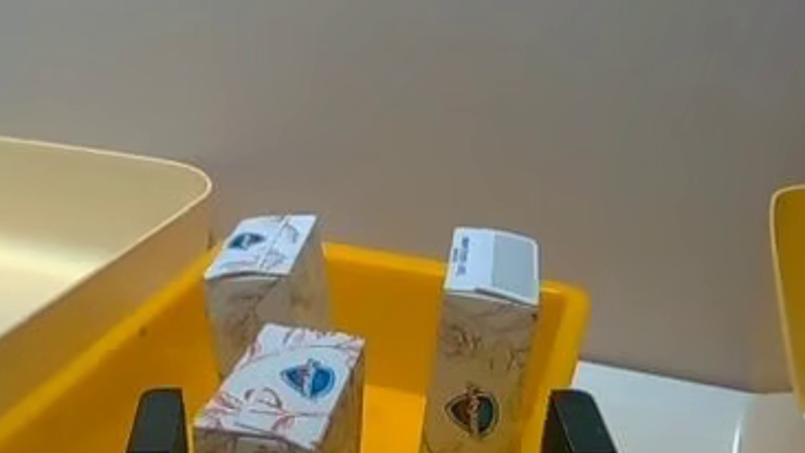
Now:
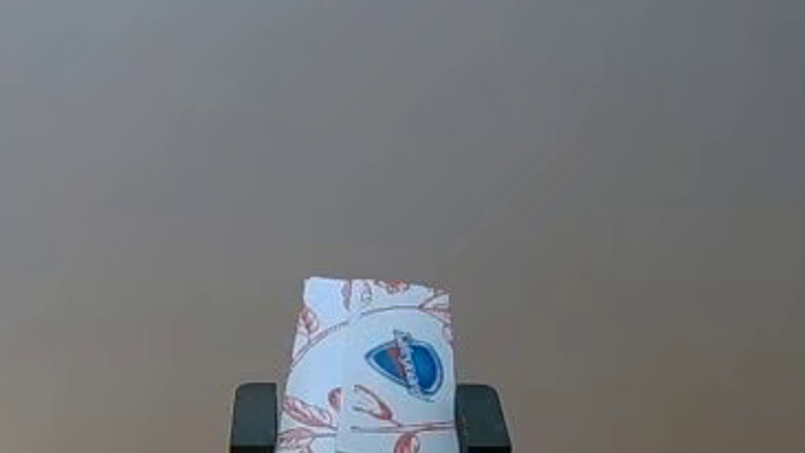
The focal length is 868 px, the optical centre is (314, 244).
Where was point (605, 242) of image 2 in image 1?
out of view
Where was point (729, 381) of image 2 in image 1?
out of view
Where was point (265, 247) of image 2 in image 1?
out of view
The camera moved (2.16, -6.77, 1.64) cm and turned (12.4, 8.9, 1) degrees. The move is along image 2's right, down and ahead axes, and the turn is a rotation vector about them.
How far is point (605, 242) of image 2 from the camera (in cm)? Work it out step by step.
In image 1: out of view, so can't triangulate
Depth by eye ≈ 38.6 cm
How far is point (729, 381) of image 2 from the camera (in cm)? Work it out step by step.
In image 1: out of view, so can't triangulate
Depth by eye ≈ 38.5 cm
